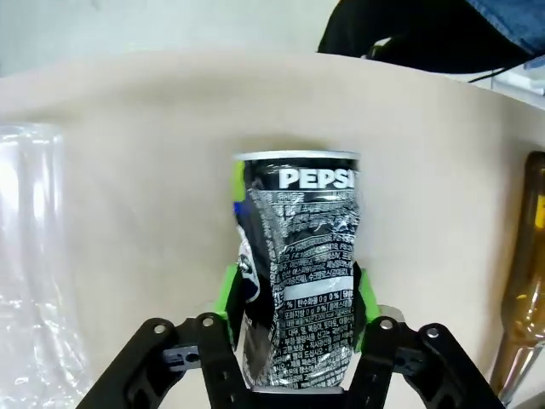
(1) Less than 0.3 m from the camera: is that where the point at (222, 200) is? (yes/no)
Solution: Yes
(2) How far away does the point at (448, 265) sit from the point where this was shot? Tell me briefly.
Solution: In camera coordinates, the point at (448, 265) has a depth of 0.162 m.
(3) Give the depth of the point at (521, 107) relative to the camera. Tell me briefly.
Solution: The range from the camera to the point at (521, 107) is 0.145 m.
(4) Looking at this photo, what's the depth of the point at (461, 129)? Tell me briefly.
Solution: The point at (461, 129) is at a depth of 0.146 m.
